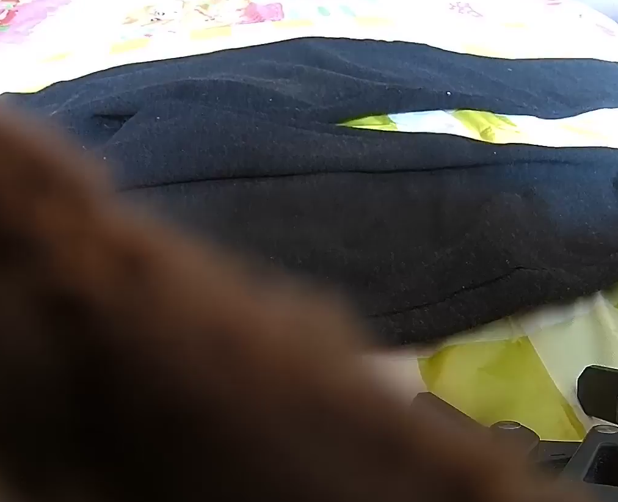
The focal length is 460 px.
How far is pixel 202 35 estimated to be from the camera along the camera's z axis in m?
0.568

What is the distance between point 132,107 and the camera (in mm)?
304

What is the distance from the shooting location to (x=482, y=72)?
432mm

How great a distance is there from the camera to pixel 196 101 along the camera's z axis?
0.302m

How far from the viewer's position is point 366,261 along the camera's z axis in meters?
0.220

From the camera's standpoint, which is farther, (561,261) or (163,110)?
(163,110)

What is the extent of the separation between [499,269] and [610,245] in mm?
94

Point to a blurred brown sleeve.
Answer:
[138,355]

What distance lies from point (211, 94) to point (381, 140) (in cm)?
12.3

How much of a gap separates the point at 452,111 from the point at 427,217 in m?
0.157

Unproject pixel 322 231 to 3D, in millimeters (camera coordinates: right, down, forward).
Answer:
(7, -10, 235)

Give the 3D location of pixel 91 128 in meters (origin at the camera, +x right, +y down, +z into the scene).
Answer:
(-0.153, -0.091, 0.293)

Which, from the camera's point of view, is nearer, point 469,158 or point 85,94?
point 469,158

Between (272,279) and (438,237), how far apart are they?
9.2 centimetres

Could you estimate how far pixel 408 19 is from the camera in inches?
24.45

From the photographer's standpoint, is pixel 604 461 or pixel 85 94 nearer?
pixel 604 461

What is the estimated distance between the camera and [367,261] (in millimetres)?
219

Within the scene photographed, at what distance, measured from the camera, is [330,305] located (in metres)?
0.193
